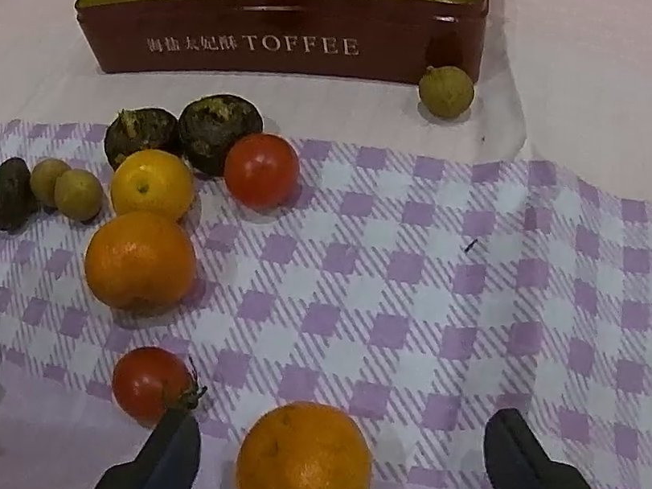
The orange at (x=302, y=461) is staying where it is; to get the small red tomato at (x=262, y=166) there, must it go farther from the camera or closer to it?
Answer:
closer
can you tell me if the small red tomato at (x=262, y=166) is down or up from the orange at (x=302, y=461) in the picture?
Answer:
up
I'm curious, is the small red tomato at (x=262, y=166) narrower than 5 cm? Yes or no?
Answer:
yes
